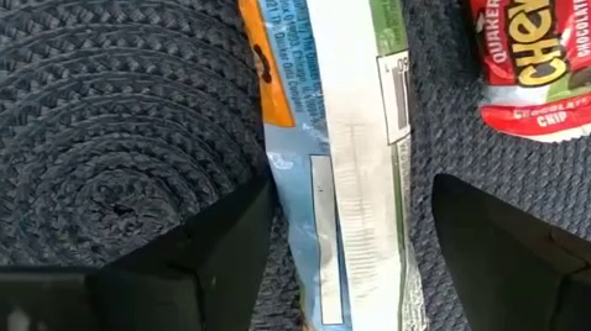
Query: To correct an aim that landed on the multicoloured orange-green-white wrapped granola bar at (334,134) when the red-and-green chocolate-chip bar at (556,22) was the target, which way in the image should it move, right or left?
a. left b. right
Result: b.
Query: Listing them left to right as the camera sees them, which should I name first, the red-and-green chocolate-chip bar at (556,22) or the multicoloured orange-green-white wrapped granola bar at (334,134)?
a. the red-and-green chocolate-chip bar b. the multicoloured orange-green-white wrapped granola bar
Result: b.
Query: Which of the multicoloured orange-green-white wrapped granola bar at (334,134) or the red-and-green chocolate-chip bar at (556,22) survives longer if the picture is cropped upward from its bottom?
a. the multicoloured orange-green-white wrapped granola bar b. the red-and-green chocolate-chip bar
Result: b.
